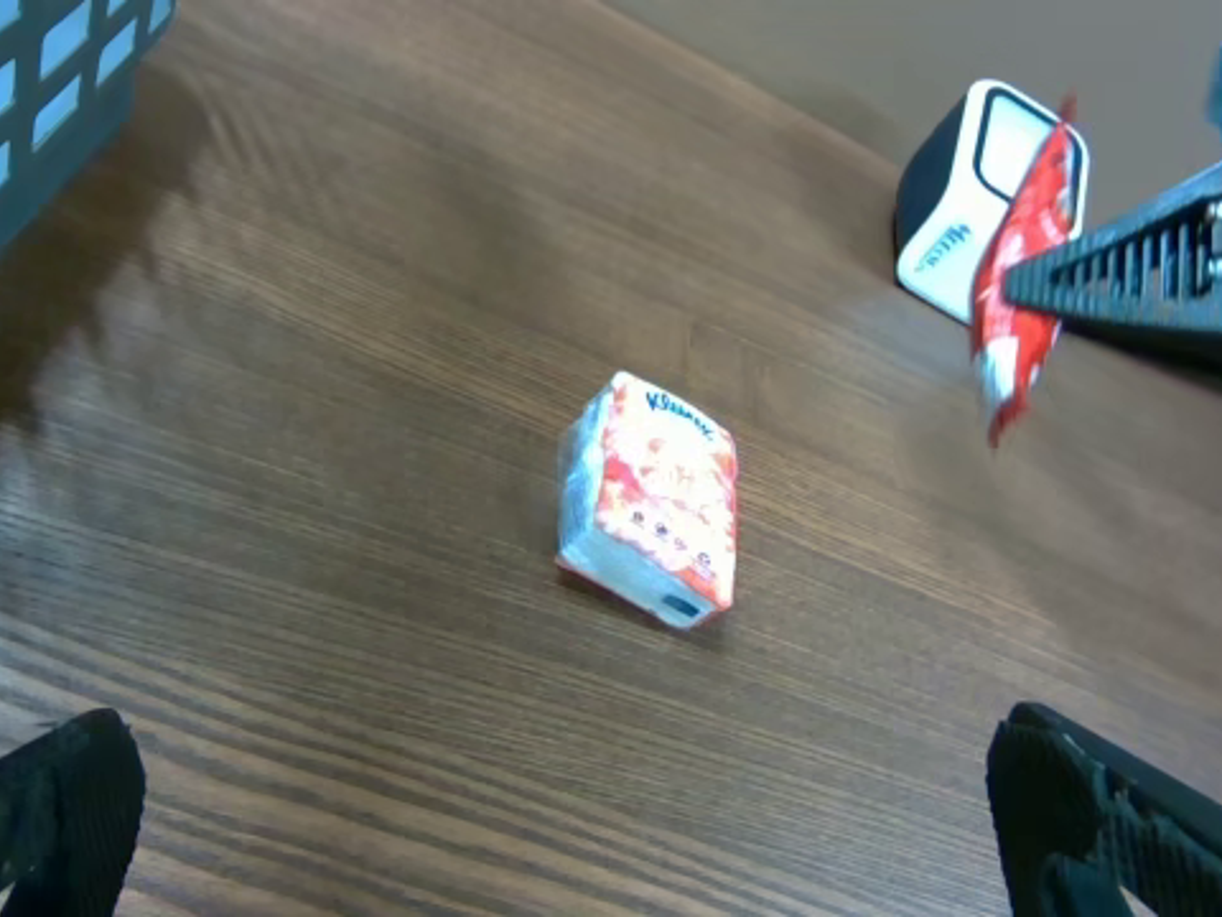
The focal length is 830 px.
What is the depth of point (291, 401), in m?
0.26
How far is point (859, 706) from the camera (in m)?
0.28
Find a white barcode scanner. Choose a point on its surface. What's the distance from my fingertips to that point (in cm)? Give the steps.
Where the fingertips would meet: pixel (561, 752), depth ≈ 9.5 cm
White barcode scanner: pixel (971, 161), depth ≈ 45.0 cm
Forward = object depth − fingertip depth = 45.0 − 9.5 = 35.5 cm
Right of the fingertips ≈ 22.1 cm
Down from the fingertips ≈ -19.7 cm
Total distance = √(forward² + right² + down²) = √(35.5² + 22.1² + (-19.7)²) = 46.2 cm
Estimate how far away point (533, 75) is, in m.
0.44
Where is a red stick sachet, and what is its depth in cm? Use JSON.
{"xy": [1011, 332], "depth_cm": 29.2}
